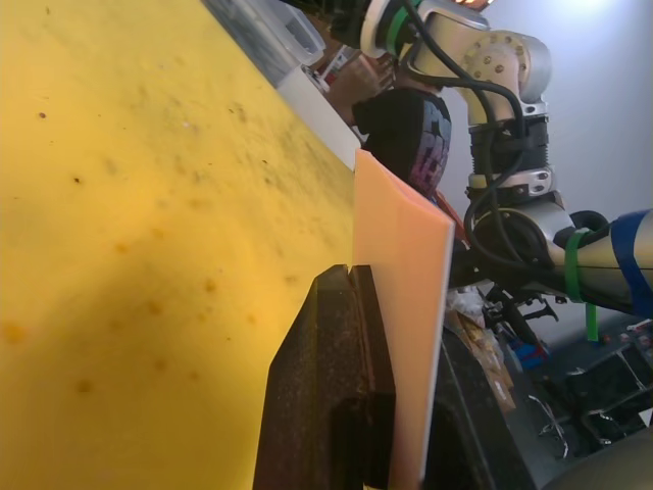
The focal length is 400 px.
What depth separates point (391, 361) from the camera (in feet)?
0.20

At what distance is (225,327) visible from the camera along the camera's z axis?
167mm

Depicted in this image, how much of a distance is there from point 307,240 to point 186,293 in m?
0.12

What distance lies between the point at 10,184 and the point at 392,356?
13.3cm

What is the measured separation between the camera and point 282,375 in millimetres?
63

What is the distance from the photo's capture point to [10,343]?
0.10 metres

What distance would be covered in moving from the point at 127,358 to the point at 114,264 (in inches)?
1.37

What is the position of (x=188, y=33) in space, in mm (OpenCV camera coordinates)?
(-104, -158, 294)

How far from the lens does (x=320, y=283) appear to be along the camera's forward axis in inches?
3.13

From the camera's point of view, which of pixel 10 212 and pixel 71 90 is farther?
pixel 71 90

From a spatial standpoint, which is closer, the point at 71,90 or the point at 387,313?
the point at 387,313

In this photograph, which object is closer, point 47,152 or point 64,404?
point 64,404

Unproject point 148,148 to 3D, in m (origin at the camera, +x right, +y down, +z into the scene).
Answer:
(-0.085, -0.046, 0.189)

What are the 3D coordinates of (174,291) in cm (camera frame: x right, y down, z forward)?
(-6.0, 1.7, 15.6)

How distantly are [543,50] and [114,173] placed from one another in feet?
1.02

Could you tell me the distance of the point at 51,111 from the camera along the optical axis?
6.09 inches

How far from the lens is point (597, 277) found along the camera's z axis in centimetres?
28.7

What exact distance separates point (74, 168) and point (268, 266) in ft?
0.33

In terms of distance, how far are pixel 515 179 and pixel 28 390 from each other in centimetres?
34.1

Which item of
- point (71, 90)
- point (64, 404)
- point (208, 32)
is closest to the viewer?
point (64, 404)

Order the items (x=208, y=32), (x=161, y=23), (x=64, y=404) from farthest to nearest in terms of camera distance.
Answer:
(x=208, y=32), (x=161, y=23), (x=64, y=404)

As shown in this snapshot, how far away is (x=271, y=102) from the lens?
0.35 metres

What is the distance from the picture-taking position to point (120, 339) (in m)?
0.13
